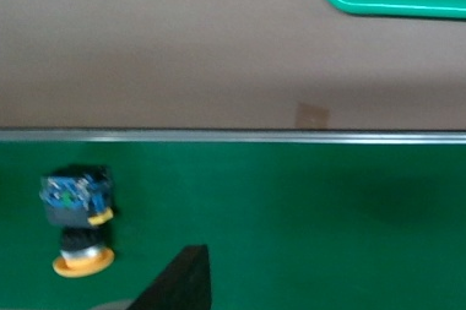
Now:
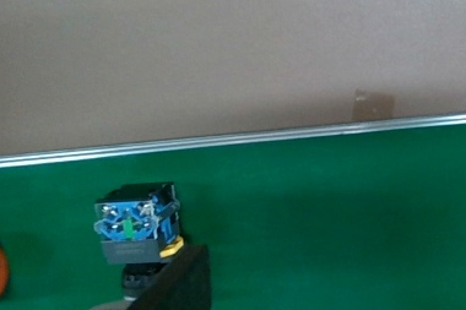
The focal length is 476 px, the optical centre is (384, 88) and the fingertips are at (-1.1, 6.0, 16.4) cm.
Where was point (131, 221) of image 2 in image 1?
[69, 193]
